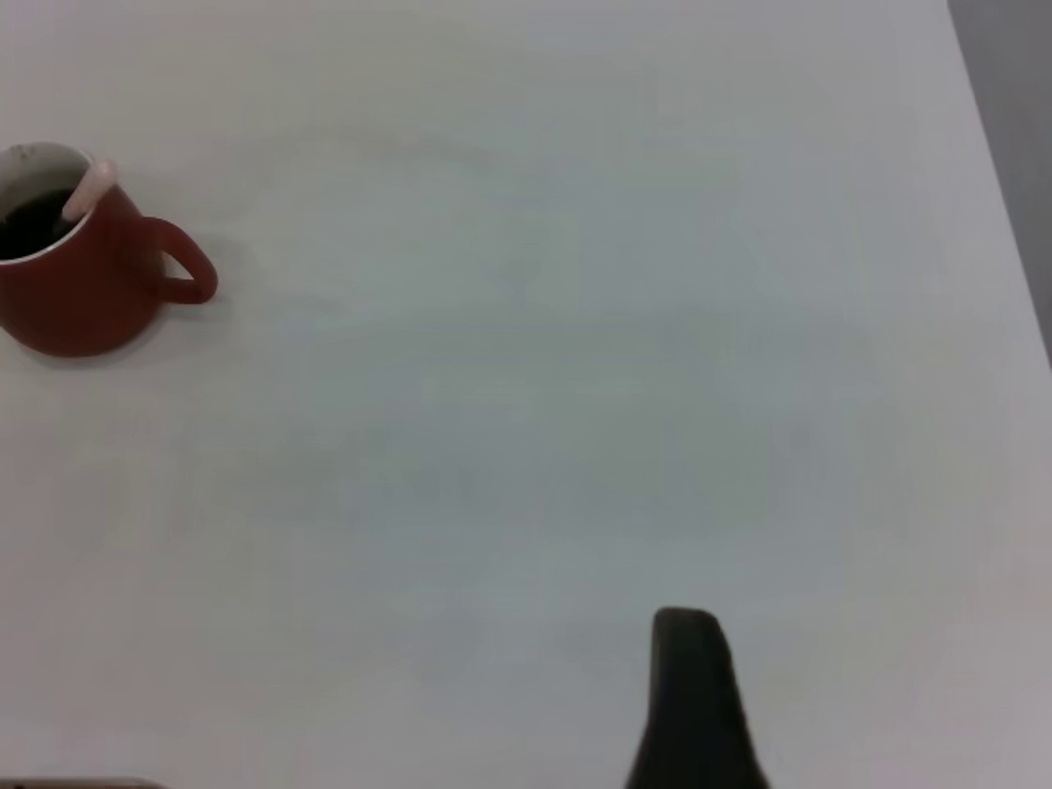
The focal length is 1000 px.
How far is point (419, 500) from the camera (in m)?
0.52
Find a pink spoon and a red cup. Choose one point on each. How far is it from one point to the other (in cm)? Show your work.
Pink spoon: at (87, 193), depth ≈ 49.2 cm
Red cup: at (83, 280), depth ≈ 50.8 cm
Offset in the image plane ≈ 4.2 cm
Depth offset = 50.8 - 49.2 = 1.6 cm
Distance = sqrt(offset in the image plane^2 + depth offset^2) = sqrt(4.2^2 + 1.6^2) = 4.5 cm
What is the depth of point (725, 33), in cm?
68.6
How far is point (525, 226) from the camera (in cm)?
60.7
